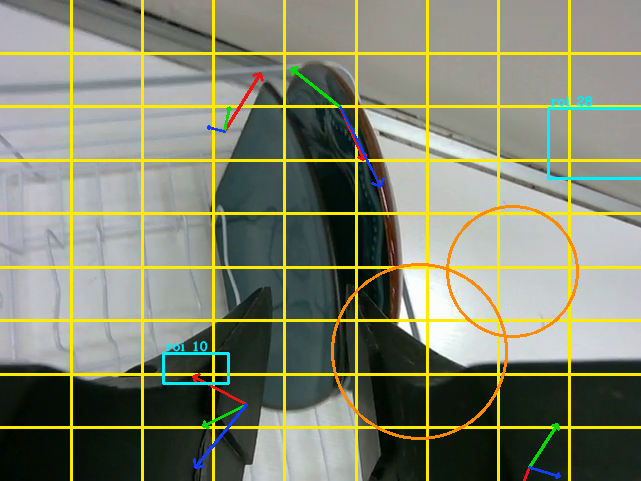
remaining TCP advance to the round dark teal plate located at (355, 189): 6 cm
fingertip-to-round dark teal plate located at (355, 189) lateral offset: 2 cm to the right
